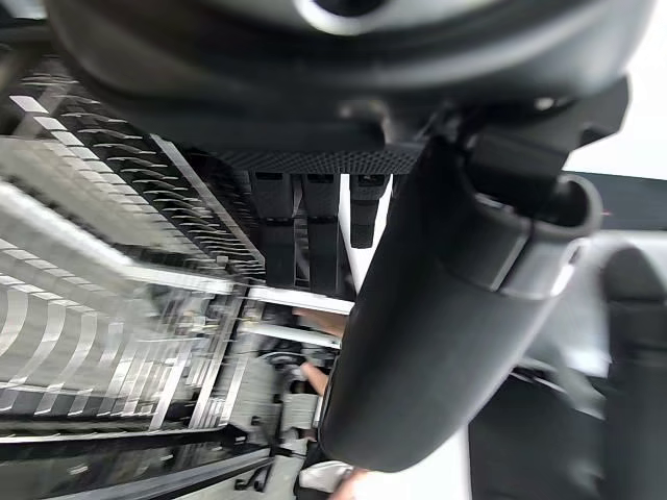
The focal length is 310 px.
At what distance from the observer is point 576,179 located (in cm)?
5.1

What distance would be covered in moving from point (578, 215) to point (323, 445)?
0.300ft

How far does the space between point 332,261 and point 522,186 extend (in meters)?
0.099

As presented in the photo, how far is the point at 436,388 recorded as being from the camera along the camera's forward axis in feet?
0.204

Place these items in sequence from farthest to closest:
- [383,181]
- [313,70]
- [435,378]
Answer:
[383,181] > [435,378] > [313,70]

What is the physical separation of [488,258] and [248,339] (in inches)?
25.68

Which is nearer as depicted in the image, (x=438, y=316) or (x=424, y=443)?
(x=438, y=316)

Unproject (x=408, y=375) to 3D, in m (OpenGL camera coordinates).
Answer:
(0.012, -0.022, -0.062)

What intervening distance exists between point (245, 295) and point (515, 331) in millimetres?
667

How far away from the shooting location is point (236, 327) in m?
0.633

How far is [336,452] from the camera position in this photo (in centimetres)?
9.4

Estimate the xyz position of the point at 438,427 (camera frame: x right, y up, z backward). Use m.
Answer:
(0.020, -0.036, -0.070)

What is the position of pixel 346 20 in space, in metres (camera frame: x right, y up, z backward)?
(0.000, 0.030, -0.037)

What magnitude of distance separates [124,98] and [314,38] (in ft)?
0.102

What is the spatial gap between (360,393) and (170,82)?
6.8 centimetres

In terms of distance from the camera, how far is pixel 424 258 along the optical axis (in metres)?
0.051

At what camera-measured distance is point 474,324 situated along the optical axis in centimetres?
5.2

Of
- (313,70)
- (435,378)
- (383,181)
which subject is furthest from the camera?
(383,181)

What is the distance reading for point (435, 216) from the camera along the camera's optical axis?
4.9 centimetres

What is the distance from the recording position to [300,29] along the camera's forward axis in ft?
0.124

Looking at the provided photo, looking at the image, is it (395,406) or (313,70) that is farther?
(395,406)

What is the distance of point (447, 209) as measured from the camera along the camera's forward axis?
4.7 cm

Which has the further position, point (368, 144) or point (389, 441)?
point (389, 441)
